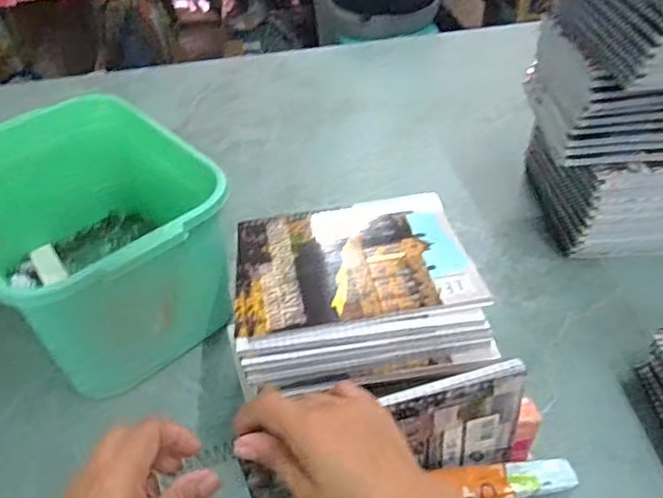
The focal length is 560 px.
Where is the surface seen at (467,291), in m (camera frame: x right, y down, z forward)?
(0.112, 0.035, 0.473)

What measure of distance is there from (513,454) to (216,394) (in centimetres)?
30.1

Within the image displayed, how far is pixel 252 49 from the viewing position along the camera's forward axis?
2.466m

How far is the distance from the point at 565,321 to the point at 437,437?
0.311 metres

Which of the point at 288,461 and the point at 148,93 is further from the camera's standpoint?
the point at 148,93

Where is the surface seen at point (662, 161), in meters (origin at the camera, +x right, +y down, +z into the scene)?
(0.365, -0.096, 0.651)

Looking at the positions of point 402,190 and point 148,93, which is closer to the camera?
point 402,190

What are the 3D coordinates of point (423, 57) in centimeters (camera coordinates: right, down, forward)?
(19.4, -40.5, 120.9)

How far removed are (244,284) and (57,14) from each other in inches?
91.11

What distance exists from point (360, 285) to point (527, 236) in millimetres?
364

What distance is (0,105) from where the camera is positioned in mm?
1163

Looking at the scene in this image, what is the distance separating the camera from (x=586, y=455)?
1.749 feet

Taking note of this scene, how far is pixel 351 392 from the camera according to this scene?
0.359 meters

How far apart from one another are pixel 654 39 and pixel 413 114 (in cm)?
54.4

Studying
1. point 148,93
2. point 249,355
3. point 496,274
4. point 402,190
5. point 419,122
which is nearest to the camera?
point 249,355

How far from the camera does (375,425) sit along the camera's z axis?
33.4 cm

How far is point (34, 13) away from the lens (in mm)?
2218

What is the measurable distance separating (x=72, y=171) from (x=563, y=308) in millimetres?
647

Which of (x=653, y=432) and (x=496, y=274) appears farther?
(x=496, y=274)

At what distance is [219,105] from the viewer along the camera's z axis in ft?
3.666

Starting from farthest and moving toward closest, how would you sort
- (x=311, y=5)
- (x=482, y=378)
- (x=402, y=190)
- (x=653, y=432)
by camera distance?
(x=311, y=5), (x=402, y=190), (x=653, y=432), (x=482, y=378)

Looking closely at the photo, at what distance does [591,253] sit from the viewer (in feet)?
2.285

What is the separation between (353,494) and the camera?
300 mm
